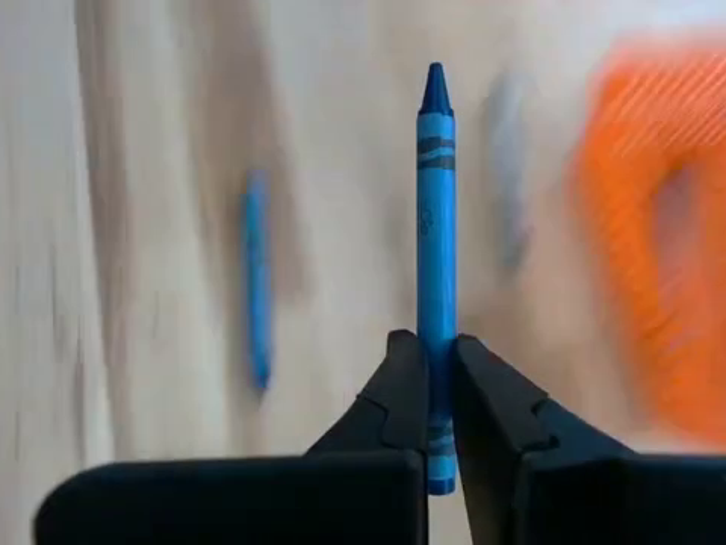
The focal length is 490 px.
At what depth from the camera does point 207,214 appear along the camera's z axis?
0.222 meters

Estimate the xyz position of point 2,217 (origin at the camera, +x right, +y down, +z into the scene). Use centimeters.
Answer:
(-15.5, -2.4, 22.2)

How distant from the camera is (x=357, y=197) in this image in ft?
0.732

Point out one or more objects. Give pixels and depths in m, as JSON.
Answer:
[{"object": "blue crayon", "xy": [434, 227], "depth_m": 0.099}]

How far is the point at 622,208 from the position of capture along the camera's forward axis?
19.5 cm

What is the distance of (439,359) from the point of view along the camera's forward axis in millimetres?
94

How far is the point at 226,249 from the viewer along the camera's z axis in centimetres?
21.7

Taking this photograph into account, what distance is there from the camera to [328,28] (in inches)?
9.79

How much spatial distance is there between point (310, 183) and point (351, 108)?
1.73 inches

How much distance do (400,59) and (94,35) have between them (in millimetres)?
150

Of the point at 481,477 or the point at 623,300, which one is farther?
the point at 623,300

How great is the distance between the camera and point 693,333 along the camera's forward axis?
201 mm

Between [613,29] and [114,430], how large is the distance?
0.990 feet

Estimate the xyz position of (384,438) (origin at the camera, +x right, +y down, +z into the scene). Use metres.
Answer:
(0.003, 0.021, 0.062)

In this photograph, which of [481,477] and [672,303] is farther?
[672,303]

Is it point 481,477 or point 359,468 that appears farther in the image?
point 481,477

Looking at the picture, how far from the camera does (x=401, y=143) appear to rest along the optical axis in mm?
230

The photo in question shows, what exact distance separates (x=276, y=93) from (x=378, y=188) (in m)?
0.070
